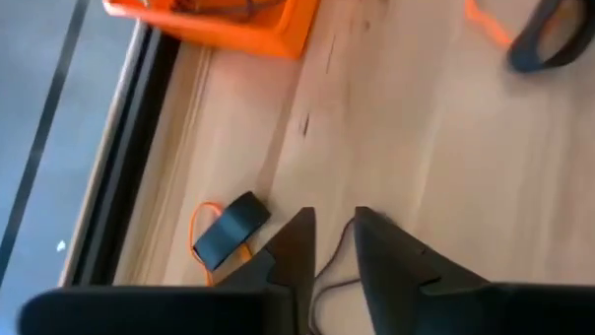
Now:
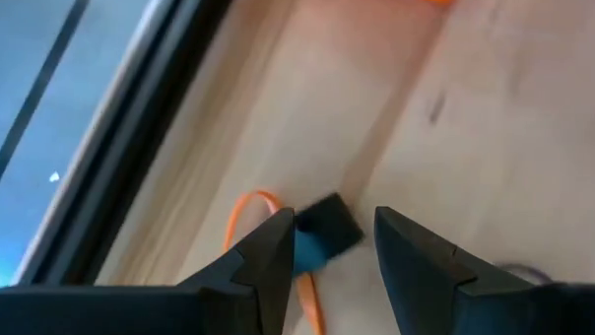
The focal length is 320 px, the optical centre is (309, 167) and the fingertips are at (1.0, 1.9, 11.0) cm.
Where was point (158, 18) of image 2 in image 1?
[127, 85]
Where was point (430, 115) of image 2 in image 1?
[302, 133]
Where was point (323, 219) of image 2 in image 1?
[244, 208]
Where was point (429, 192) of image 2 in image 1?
[310, 182]
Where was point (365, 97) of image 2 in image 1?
[262, 126]
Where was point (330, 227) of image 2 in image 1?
[250, 212]
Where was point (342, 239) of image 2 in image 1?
[258, 219]
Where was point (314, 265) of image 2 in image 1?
[244, 239]
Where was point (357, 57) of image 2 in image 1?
[253, 101]
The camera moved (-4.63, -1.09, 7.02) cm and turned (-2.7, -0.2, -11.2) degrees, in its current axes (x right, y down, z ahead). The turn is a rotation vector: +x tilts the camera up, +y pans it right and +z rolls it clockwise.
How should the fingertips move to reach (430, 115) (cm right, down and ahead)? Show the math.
Match in image 1: (302, 133)
Lens distortion: small
Corrected for the turn = (302, 133) rotated by (2.7, 0.2, 11.2) degrees = (311, 117)
Shift in x = 311 - 430 = -119 px
Pixels from centre = 311 - 309 = 2 px
Depth = (focal length * move right - pixels from centre * move ahead) / shift = (320 * (-4.63) - 2 * 7.02) / (-119) = (-1481.6 - 14.04) / (-119) = -1495.64 / (-119) = 12.6 cm
Right of the camera = (x - centre x) * depth / focal length = (430 - 309) * 12.6 / 320 = 4.8 cm
Down from the camera = (y - centre y) * depth / focal length = (115 - 167) * 12.6 / 320 = -2.0 cm
From the fingertips = (right, down, depth) - fingertips = (4.8, -2.0, 12.6) - (1.0, 1.9, 11.0) = (3.8, -3.9, 1.6) cm
Would closing now pinch that exact spot? no
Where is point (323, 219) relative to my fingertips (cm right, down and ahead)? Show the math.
Match in image 1: (244, 208)
Lens distortion: small
Corrected for the turn = (244, 208) rotated by (2.7, 0.2, 11.2) degrees = (240, 180)
Shift in x = 240 - 323 = -83 px
Pixels from centre = 240 - 309 = -69 px
Depth = (focal length * move right - pixels from centre * move ahead) / shift = (320 * (-4.63) - (-69) * 7.02) / (-83) = (-1481.6 - (-484.38)) / (-83) = -997.22 / (-83) = 12.0 cm
Right of the camera = (x - centre x) * depth / focal length = (323 - 309) * 12.0 / 320 = 0.5 cm
Down from the camera = (y - centre y) * depth / focal length = (219 - 167) * 12.0 / 320 = 1.9 cm
From the fingertips = (right, down, depth) - fingertips = (0.5, 1.9, 12.0) - (1.0, 1.9, 11.0) = (-0.5, 0.0, 1.0) cm
Would closing now pinch that exact spot? maybe
